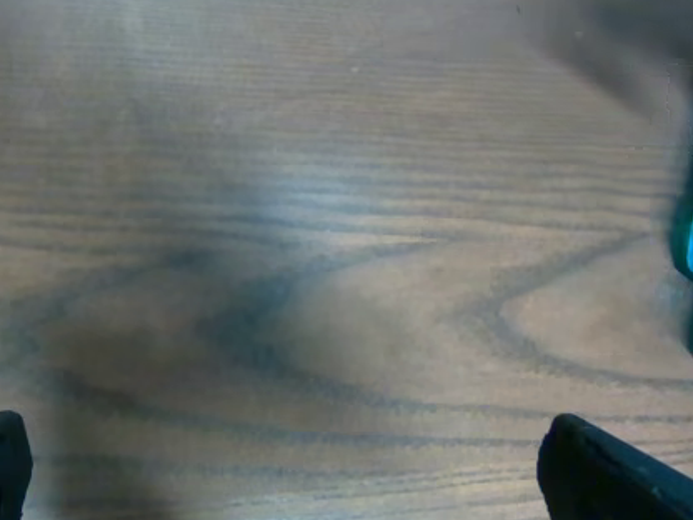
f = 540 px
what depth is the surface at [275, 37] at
Maybe 27.2 cm.
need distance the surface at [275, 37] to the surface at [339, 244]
Close to 11.6 cm.
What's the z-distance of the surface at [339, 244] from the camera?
Around 24.1 cm.
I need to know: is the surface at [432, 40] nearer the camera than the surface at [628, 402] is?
nope
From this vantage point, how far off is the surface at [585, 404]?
Its depth is about 24.8 cm.
